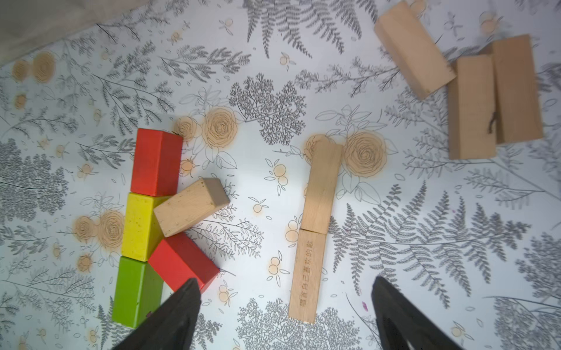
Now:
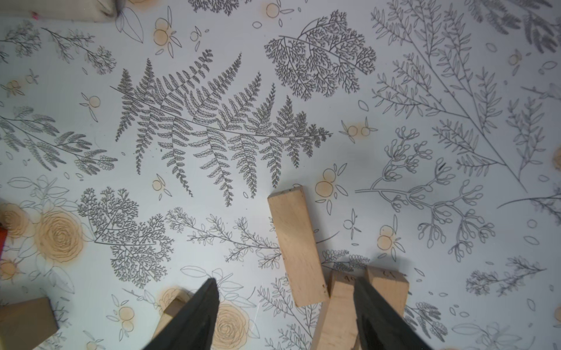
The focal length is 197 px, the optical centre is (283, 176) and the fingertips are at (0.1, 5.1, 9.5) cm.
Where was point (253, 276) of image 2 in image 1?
[377, 100]
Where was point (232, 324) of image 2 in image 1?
[370, 148]
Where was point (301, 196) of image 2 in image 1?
out of view
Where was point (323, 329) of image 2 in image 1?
[460, 105]
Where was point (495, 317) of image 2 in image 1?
out of view
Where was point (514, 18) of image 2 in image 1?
out of view
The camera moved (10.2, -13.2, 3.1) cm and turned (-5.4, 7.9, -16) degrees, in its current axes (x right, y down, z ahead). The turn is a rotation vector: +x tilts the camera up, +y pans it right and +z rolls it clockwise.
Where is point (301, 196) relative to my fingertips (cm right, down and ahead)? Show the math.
Match in image 1: out of view, so can't triangulate
Depth ≈ 13.5 cm
Right of the camera = (x − centre x) × depth ÷ focal length = (301 − 283) × 13.5 ÷ 197 = 1.2 cm
Down from the camera = (y − centre y) × depth ÷ focal length = (196 − 176) × 13.5 ÷ 197 = 1.4 cm
From the fingertips = (right, down, depth) − fingertips = (1.2, 1.4, 13.5) − (0.1, 5.1, 9.5) = (1.1, -3.7, 4.0) cm
Between the fingers? no
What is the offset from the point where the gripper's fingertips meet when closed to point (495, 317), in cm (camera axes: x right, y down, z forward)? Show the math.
Match in image 1: out of view, so can't triangulate
Depth ≈ 14.8 cm
Right of the camera ≈ 16.0 cm
Down from the camera ≈ 10.0 cm
From the fingertips = (right, down, depth) − fingertips = (16.0, 10.0, 14.8) − (0.1, 5.1, 9.5) = (15.9, 4.9, 5.3) cm
Between the fingers? no
